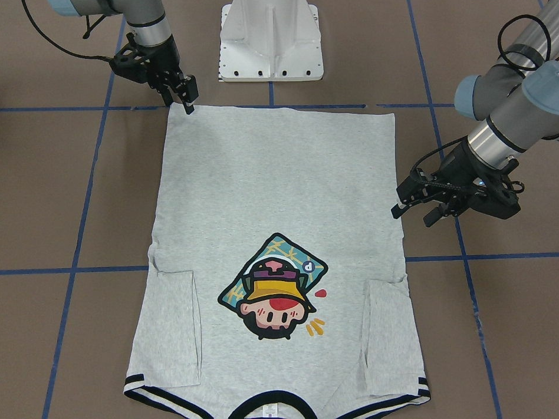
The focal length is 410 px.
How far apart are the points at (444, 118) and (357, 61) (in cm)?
27.2
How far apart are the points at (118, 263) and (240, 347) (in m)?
0.299
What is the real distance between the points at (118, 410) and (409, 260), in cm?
61.3
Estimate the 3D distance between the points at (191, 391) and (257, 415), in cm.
12.6
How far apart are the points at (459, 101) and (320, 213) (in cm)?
35.1
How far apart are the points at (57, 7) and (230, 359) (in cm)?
71.3
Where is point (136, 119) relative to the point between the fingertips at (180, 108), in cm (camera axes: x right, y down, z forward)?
-10.4, 2.5, 0.0
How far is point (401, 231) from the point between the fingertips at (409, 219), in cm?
12.8
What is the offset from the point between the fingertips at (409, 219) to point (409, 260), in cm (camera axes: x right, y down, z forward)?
2.7, 8.7, 10.1
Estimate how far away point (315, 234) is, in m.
0.861
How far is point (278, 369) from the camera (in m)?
0.748
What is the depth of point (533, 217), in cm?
90.6
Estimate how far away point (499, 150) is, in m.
0.584
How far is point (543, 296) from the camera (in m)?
0.832
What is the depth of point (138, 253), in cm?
82.9
